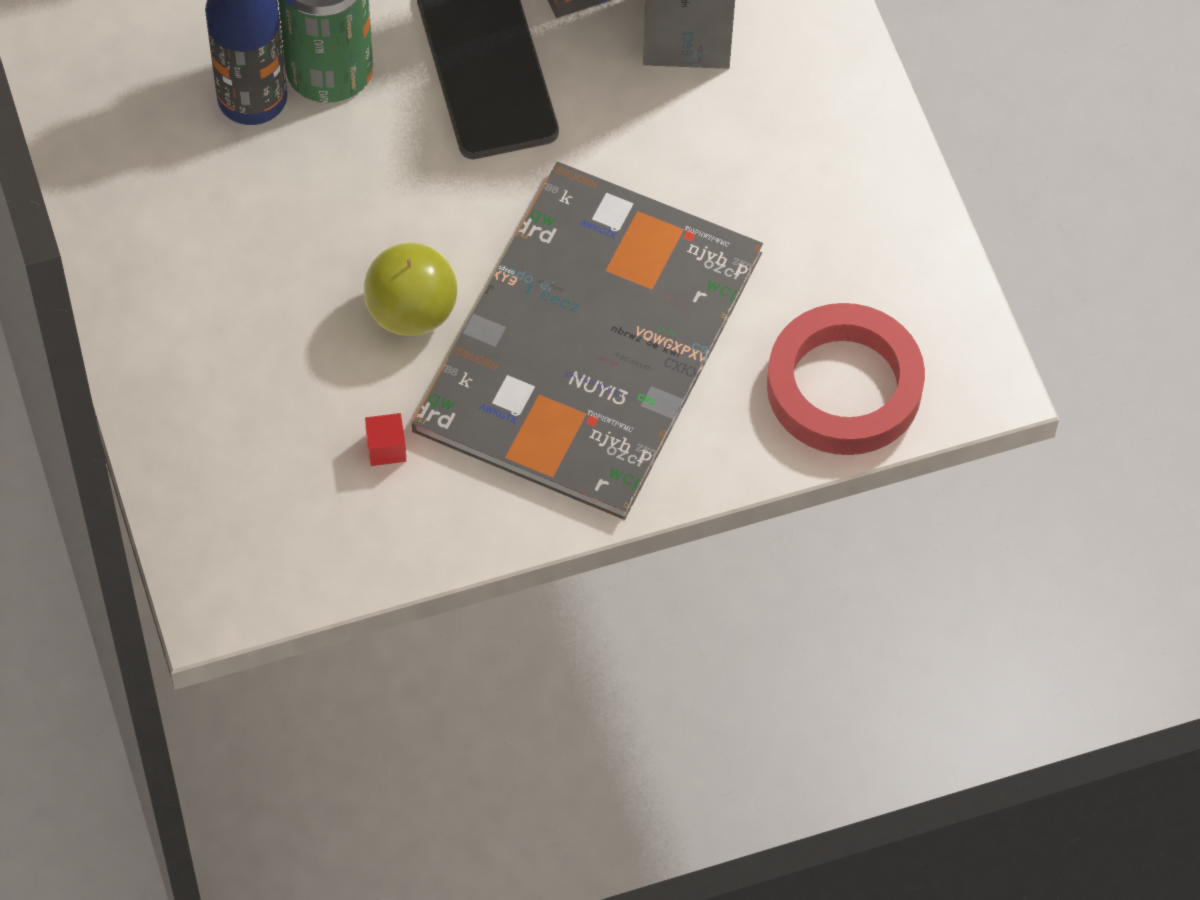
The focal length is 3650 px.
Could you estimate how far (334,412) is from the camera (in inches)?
102.62

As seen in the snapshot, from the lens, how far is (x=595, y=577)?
3.232 meters

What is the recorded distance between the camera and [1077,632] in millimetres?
3214

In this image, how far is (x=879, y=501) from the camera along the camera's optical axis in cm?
327.3

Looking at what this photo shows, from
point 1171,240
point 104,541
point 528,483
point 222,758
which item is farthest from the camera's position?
point 1171,240

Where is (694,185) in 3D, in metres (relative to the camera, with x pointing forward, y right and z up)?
(2.703, 0.070, 0.196)

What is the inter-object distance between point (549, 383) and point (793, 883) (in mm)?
454

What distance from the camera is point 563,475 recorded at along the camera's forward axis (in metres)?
2.570

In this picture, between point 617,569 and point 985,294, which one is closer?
point 985,294

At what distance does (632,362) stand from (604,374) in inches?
0.88

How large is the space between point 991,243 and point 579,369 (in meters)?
0.889

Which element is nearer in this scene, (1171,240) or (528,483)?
(528,483)

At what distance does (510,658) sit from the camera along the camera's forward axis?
319.3cm

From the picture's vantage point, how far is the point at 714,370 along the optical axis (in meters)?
2.628

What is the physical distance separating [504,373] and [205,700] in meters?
0.681

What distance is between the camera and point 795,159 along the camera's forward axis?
8.907 ft

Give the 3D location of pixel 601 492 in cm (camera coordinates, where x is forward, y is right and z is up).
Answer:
(256.4, 0.1, -3.0)
